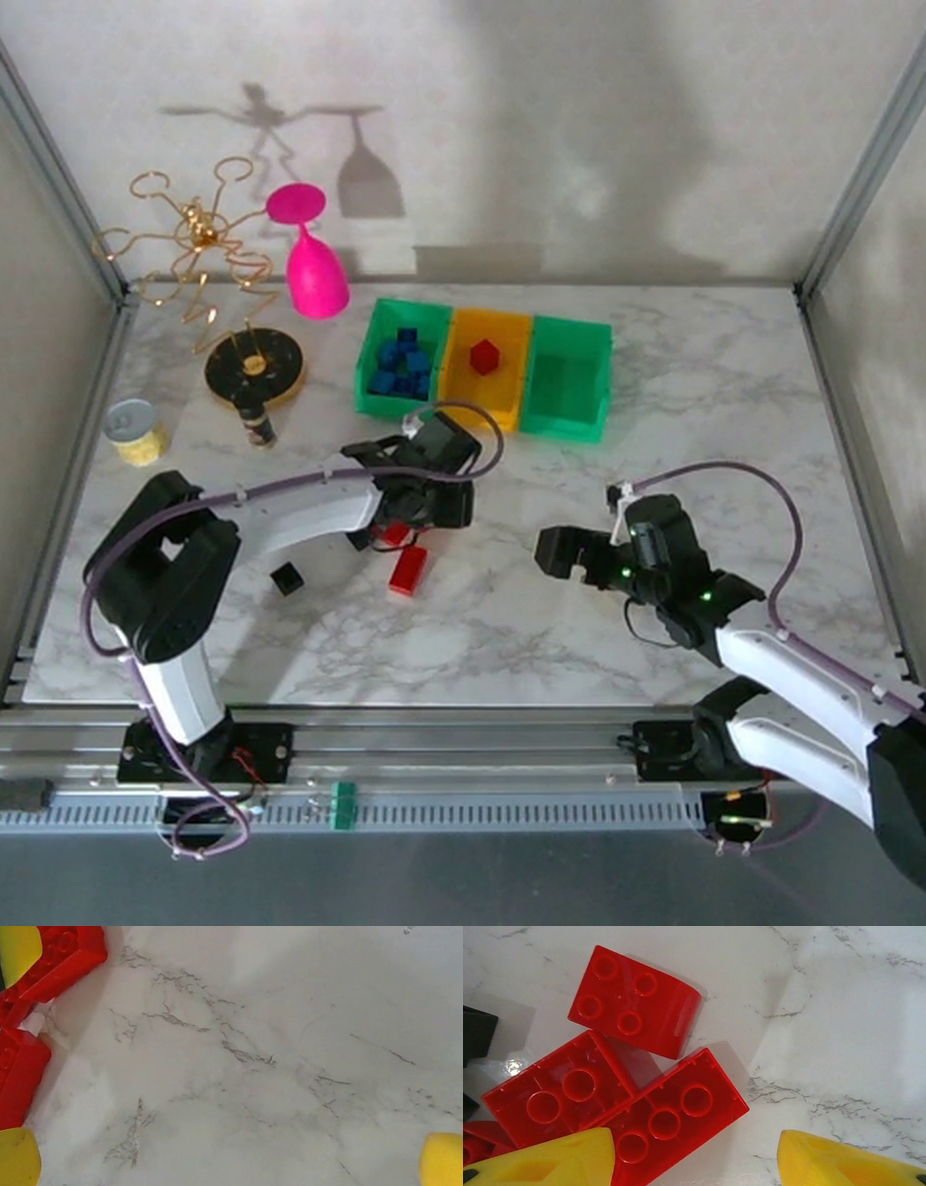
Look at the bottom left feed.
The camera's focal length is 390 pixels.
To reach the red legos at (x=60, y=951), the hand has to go left.
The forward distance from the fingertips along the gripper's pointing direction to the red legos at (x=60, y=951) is 6.2 inches.
